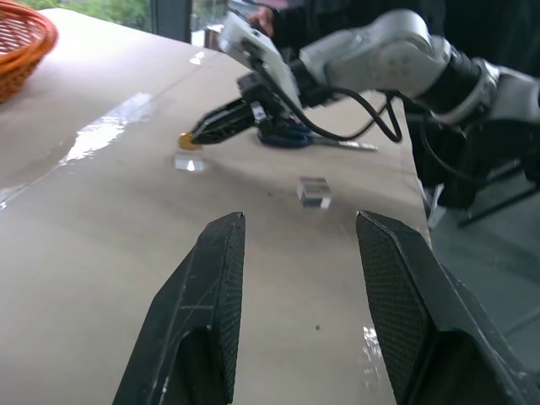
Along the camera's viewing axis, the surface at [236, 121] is 13.2 inches out.
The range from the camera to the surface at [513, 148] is 12.5 inches.
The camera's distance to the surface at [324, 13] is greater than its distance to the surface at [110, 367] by 25.5 inches.
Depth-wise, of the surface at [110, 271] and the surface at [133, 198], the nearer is the surface at [110, 271].
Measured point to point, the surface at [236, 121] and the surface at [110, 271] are 7.2 inches apart.
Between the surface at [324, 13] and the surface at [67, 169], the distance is 30.0 inches.
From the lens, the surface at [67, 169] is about 12.4 inches away.
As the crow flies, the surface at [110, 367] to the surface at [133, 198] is 6.0 inches.
